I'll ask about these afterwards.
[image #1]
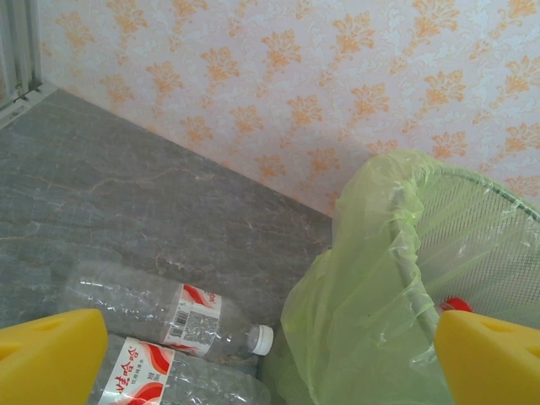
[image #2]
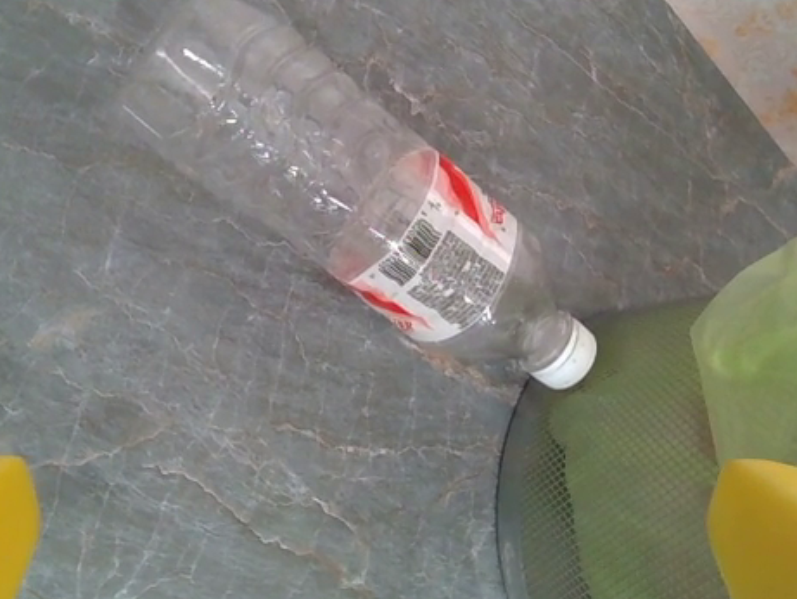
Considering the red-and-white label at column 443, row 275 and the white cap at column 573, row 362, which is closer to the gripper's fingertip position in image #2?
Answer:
red-and-white label
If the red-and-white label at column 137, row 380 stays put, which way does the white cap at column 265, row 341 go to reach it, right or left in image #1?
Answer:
left
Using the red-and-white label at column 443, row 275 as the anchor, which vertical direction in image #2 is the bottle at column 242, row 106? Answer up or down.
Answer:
up
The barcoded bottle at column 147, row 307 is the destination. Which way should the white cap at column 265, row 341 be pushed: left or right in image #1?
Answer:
left
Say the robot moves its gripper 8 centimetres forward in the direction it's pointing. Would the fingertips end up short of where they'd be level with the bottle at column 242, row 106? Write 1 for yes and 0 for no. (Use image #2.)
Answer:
1
